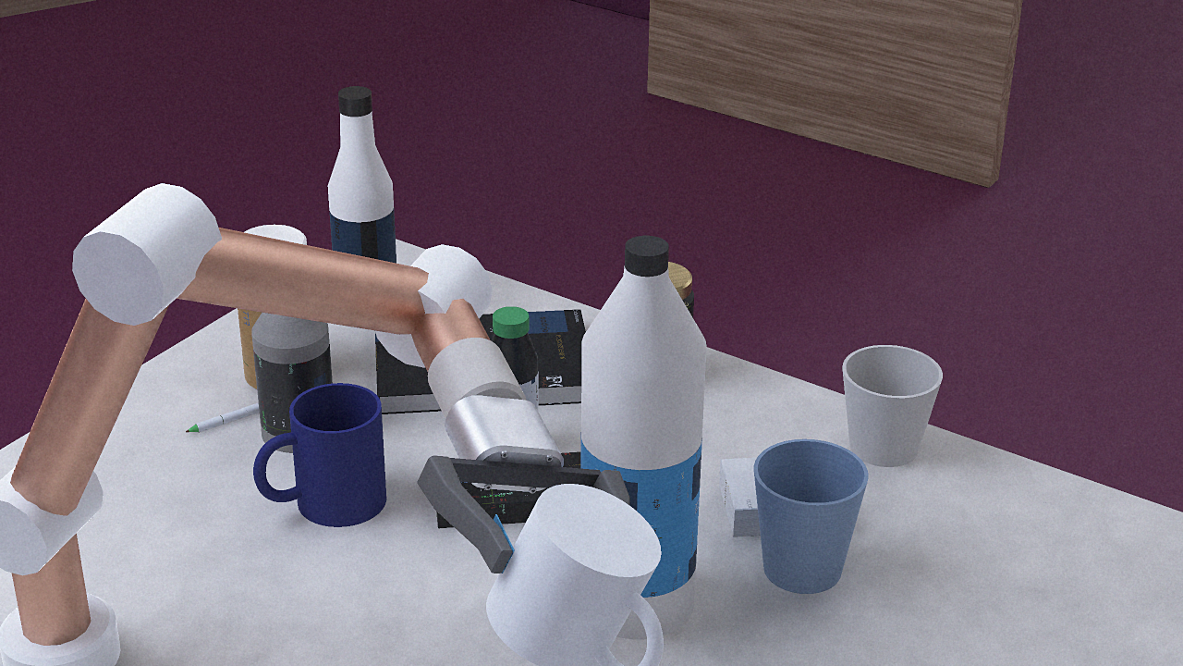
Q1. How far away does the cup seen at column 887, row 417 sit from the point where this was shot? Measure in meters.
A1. 1.56

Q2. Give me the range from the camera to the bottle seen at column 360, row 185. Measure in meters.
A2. 1.71

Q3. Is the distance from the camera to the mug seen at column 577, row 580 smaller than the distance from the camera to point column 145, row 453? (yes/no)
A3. yes

